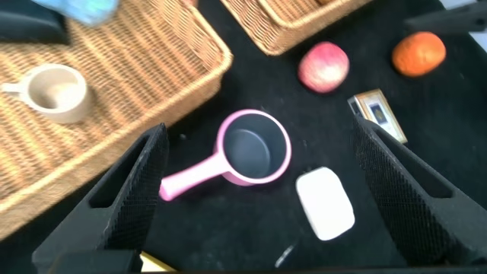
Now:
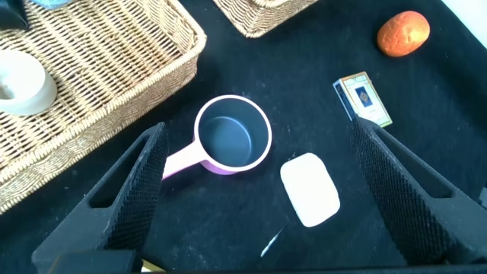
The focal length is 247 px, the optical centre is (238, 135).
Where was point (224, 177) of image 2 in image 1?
[243, 188]
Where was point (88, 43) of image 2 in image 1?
[123, 59]
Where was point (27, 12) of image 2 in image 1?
[72, 30]
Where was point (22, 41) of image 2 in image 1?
[66, 56]
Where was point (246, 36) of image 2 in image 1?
[267, 53]
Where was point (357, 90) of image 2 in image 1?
[372, 107]
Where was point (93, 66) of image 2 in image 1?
[126, 80]
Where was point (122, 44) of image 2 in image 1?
[153, 60]
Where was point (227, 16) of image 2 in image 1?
[248, 34]
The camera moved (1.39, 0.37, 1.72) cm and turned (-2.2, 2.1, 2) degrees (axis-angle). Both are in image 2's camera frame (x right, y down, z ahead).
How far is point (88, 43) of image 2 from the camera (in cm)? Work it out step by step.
Match in image 1: (123, 59)
Lens distortion: small
Corrected for the turn = (123, 59) rotated by (2.2, -2.1, -2) degrees = (107, 51)
Parallax in x = 107 − 88 = 19 px
Pixels from centre = 107 − 238 = -131 px
Depth = (focal length × move right − pixels from centre × move ahead) / parallax = (247 × 1.39 − (-131) × 1.72) / 19 = (343.33 − (-225.32)) / 19 = 568.65 / 19 = 29.9 cm
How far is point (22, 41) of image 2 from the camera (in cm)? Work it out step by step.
Match in image 1: (66, 56)
Lens distortion: small
Corrected for the turn = (66, 56) rotated by (2.2, -2.1, -2) degrees = (47, 50)
Parallax in x = 47 − 22 = 25 px
Pixels from centre = 47 − 238 = -191 px
Depth = (focal length × move right − pixels from centre × move ahead) / parallax = (247 × 1.39 − (-191) × 1.72) / 25 = (343.33 − (-328.52)) / 25 = 671.85 / 25 = 26.9 cm
